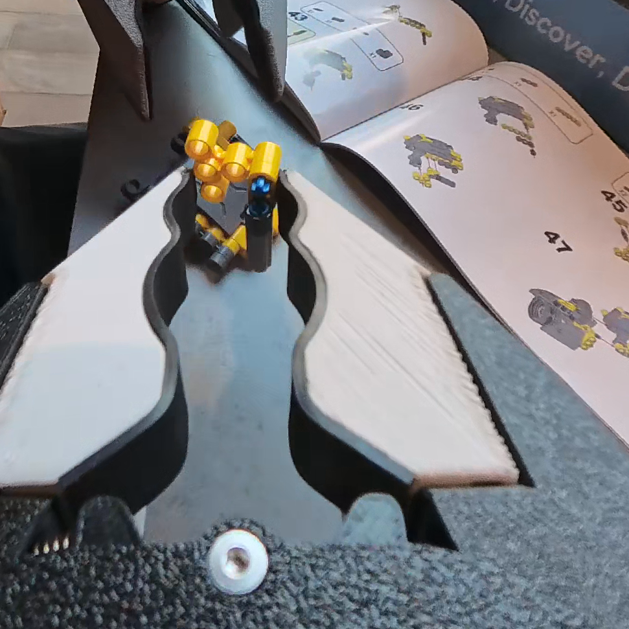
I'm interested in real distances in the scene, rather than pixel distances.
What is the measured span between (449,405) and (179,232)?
2.35 inches

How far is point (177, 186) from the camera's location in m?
0.12

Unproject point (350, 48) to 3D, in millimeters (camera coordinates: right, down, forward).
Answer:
(18, -140, 258)

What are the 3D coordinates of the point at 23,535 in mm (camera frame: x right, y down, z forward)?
(-32, 24, 58)

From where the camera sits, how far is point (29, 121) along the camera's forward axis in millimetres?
1044

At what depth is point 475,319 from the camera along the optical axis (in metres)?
0.09

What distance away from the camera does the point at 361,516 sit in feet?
0.21

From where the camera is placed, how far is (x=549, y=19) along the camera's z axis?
0.28 meters

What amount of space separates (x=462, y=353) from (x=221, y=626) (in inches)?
2.03

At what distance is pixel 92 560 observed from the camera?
0.05m

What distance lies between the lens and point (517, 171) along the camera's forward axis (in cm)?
24.8

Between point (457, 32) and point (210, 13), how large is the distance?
139 millimetres

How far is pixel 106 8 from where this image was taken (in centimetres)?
15.6

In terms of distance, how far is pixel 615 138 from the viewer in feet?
0.94

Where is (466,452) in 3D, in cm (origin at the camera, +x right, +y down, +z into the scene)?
(1.8, 1.6, 7.4)
